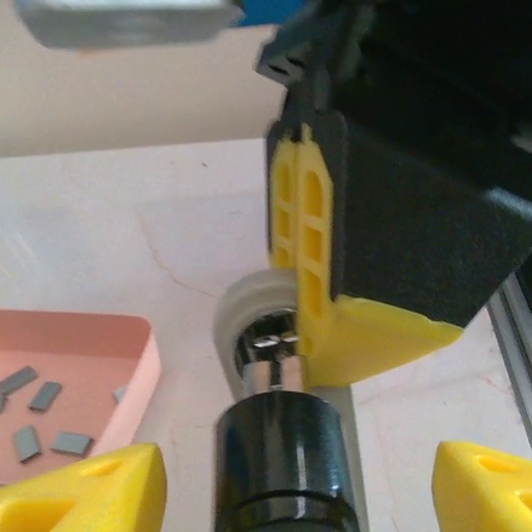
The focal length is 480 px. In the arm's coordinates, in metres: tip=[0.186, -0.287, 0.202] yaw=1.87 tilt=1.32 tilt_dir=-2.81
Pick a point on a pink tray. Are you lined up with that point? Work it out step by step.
Pink tray: pixel (146, 376)
Going straight down, the gripper lands at: (299, 467)
Offset right in the picture ≈ -0.125 m
Offset up in the picture ≈ 0.162 m
Picture right, in the arm's axes = (cos(yaw), sin(yaw)) = (cos(1.87), sin(1.87)) = (-0.295, 0.956)
Picture up, in the arm's axes = (-sin(yaw), cos(yaw)) = (-0.956, -0.295)
Move = offset right * picture right + offset up * picture up = -0.125 * (-0.295, 0.956) + 0.162 * (-0.956, -0.295) = (-0.118, -0.167) m
Target = tip + move = (0.186, -0.287) + (-0.118, -0.167) = (0.068, -0.454) m
Length of the move = sqrt((-0.118)^2 + (-0.167)^2) = 0.204 m
Lined up (within 0.02 m)? 0.204 >= 0.02, so no
